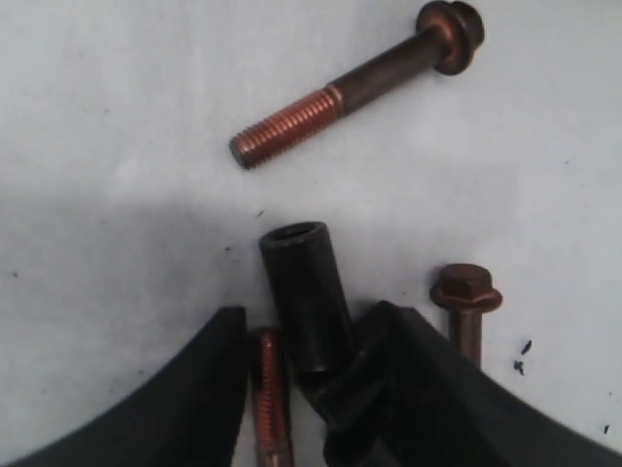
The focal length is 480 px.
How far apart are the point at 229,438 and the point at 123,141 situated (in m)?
0.07

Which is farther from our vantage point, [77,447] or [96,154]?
[96,154]

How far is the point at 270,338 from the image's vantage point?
11.9cm

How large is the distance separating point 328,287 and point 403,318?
0.02 metres

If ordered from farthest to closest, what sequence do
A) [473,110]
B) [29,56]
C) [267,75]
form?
[473,110] > [267,75] > [29,56]

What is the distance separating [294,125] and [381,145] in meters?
0.03

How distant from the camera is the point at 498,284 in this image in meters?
0.16

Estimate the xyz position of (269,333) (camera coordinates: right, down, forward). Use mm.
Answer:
(-11, 30, 120)

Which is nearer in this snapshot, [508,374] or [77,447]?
[77,447]

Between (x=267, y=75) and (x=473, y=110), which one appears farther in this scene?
(x=473, y=110)

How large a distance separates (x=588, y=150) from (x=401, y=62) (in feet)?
0.30

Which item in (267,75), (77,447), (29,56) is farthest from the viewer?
(267,75)

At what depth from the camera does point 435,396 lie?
0.265 feet

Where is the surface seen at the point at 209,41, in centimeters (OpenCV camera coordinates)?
(-2.4, -4.0, 11.4)

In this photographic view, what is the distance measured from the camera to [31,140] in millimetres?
101

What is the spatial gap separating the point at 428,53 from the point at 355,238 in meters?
0.05

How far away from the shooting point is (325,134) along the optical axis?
0.424 feet

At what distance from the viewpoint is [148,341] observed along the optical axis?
0.378ft

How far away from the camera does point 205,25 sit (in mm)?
113

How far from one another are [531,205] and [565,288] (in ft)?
0.12

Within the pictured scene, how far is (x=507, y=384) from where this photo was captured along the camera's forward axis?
0.547ft

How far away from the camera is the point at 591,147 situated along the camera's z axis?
173 millimetres

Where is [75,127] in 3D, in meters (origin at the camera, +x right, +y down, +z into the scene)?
(-0.051, -0.018, 0.104)
